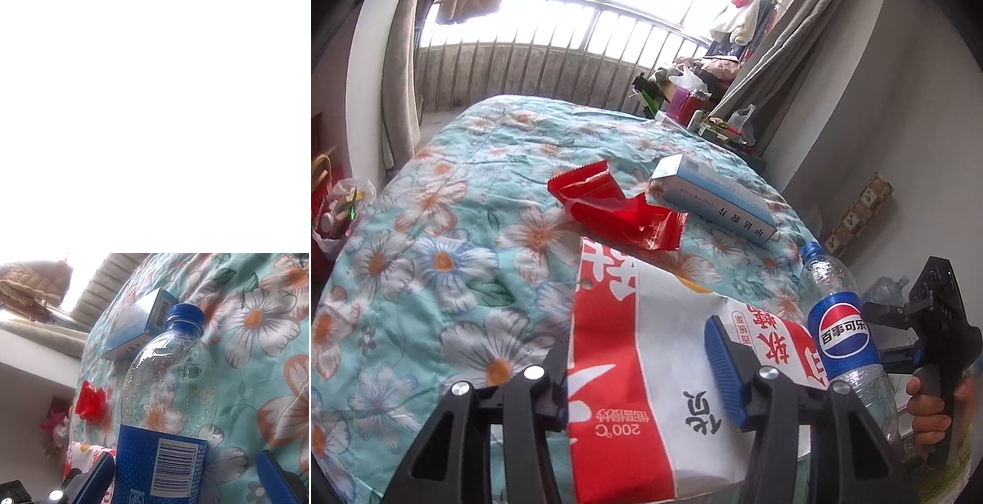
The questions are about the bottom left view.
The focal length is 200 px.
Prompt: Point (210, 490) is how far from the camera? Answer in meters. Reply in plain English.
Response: Point (210, 490) lies at roughly 0.115 meters from the camera.

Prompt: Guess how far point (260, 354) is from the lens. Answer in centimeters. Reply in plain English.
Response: From the viewpoint of this photo, point (260, 354) is 11.8 centimeters away.

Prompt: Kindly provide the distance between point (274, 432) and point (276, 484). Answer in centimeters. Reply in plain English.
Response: In the real scene, point (274, 432) and point (276, 484) are separated by 3.4 centimeters, point to point.

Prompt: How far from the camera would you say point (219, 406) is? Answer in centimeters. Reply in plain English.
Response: The depth of point (219, 406) is 13.3 centimeters.

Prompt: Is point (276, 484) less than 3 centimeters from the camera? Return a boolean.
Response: false

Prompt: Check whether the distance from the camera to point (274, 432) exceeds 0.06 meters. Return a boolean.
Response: true

